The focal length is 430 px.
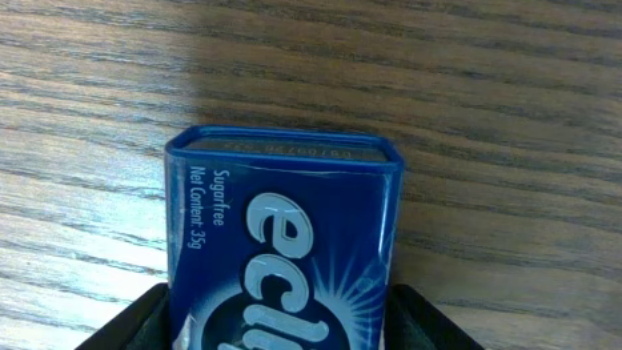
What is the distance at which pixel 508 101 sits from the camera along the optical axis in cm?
8.7

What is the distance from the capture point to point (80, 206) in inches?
3.76

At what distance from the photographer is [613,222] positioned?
0.312 ft

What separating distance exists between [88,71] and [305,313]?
65 millimetres

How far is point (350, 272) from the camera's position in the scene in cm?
7.3

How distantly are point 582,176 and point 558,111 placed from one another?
0.015 meters

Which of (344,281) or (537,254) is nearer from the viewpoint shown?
(344,281)

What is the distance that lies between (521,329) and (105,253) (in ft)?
0.320

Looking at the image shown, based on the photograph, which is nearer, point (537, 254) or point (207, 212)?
point (207, 212)

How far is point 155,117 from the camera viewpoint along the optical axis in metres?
0.089

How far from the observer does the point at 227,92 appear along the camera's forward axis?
8.7 cm

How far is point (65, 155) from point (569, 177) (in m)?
0.107

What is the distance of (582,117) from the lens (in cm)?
8.8

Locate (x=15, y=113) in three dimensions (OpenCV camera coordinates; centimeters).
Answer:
(-6.5, -1.3, 8.9)

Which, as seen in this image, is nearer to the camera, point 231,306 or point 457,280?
point 231,306

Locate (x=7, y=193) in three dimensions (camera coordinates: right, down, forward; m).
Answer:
(-0.070, 0.004, 0.095)

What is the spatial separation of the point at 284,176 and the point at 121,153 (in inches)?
1.72

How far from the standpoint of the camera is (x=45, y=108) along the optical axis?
8.8 centimetres

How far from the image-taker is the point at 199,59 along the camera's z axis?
85 mm

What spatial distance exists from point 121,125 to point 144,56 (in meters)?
0.016

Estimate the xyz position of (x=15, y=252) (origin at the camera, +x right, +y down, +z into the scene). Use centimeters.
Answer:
(-7.1, 1.9, 9.9)
